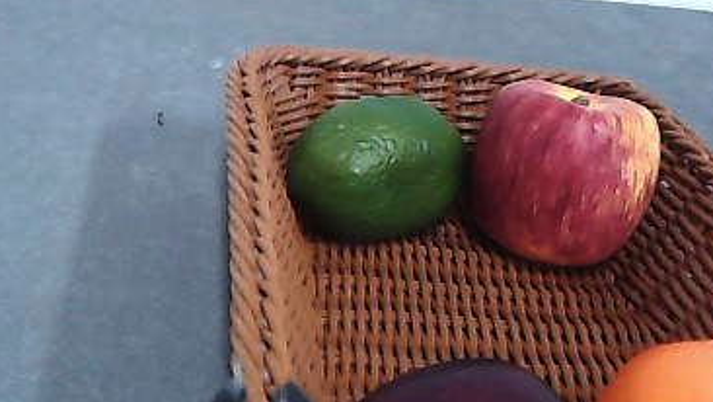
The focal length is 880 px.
Side to side, the width of the red-yellow apple at column 565, row 157 is about 2.7 inches.
Width-wise, the green lime-like fruit comes in at 2.7 inches.
Measured from the camera, the red-yellow apple at column 565, row 157 is 13.0 inches away.
